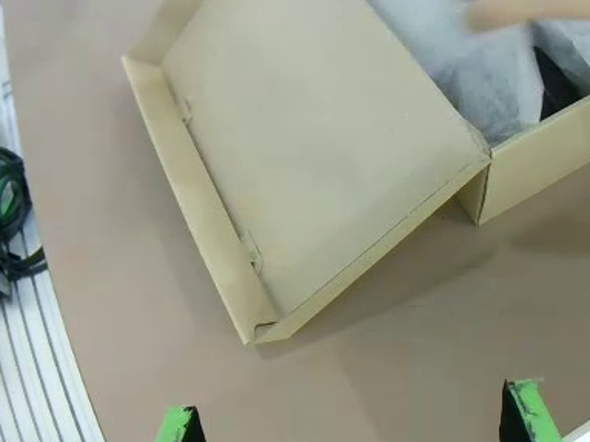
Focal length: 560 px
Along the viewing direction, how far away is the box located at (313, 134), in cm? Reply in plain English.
Along the camera's viewing axis, the box located at (313, 134) is 42.5 cm out.
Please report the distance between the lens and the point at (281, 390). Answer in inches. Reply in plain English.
In this image, the depth of the point at (281, 390) is roughly 16.5 in.
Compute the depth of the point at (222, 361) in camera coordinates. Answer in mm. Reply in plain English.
The distance from the camera to the point at (222, 361) is 439 mm.
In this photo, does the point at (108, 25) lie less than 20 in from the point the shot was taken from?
no
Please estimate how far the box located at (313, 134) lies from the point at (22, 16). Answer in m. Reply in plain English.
A straight line from the box located at (313, 134) to the point at (22, 16) would be 0.545 m long.
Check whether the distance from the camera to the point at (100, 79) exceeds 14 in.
yes
